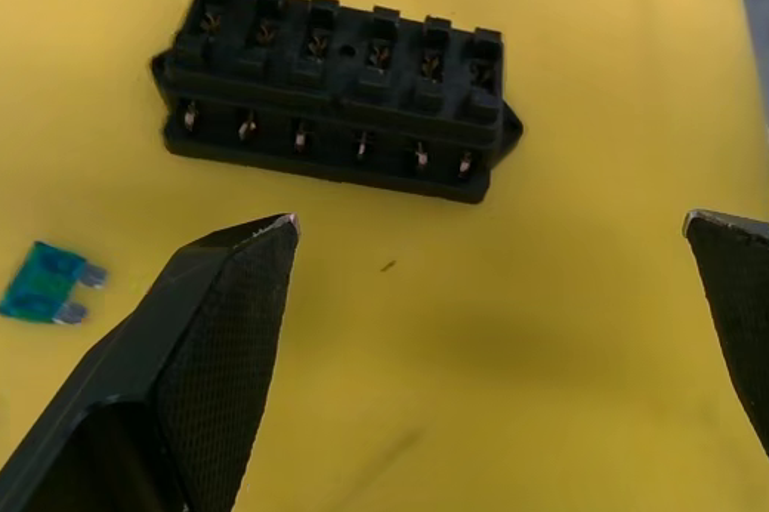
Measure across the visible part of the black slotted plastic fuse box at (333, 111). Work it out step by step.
Physical span: about 4.8 cm
Edge pixels: (322, 176), (352, 10)
Span in pixels = sqrt((352 - 322)^2 + (176 - 10)^2) = 169 px
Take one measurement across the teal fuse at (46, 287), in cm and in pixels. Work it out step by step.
Physical span: about 1.8 cm
Edge pixels: (19, 272), (87, 311)
Span in pixels = sqrt((87 - 19)^2 + (311 - 272)^2) = 78 px
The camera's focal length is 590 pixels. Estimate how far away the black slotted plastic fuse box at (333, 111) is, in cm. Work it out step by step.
Depth = focal length * physical span / span in pixels = 590 * 4.8 / 169 = 16.8 cm
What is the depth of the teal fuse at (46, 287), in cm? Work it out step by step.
Depth = focal length * physical span / span in pixels = 590 * 1.8 / 78 = 13.6 cm
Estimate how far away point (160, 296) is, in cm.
6.9
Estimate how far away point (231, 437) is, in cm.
7.2
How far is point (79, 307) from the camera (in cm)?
13.8
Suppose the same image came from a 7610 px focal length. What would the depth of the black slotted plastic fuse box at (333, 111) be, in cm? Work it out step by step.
Depth = focal length * physical span / span in pixels = 7610 * 4.8 / 169 = 216.1 cm
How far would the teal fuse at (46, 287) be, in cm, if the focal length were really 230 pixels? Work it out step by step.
Depth = focal length * physical span / span in pixels = 230 * 1.8 / 78 = 5.3 cm
